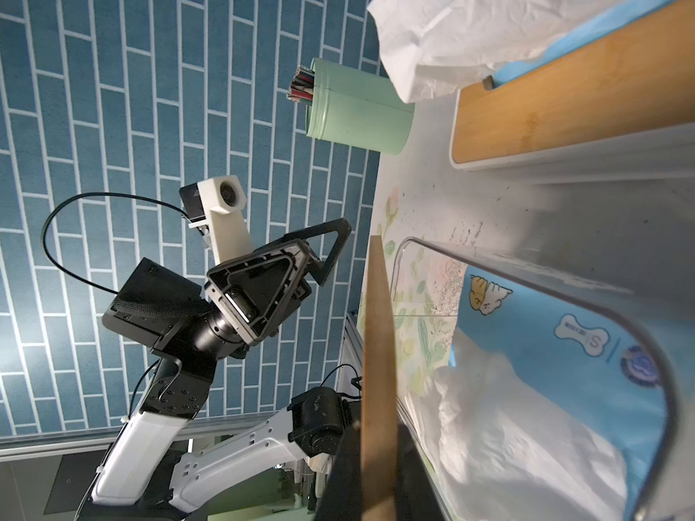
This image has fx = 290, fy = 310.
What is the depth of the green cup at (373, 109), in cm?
44.5
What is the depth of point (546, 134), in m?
0.154
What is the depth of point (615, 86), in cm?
12.5
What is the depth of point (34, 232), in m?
0.521
